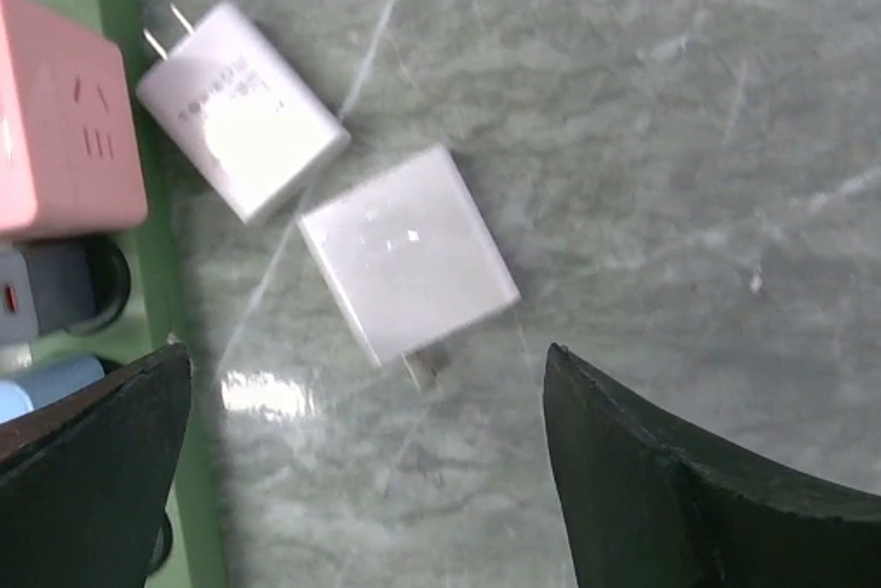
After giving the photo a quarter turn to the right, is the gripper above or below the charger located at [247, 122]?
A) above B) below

B

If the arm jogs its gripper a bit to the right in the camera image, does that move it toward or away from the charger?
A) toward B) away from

B

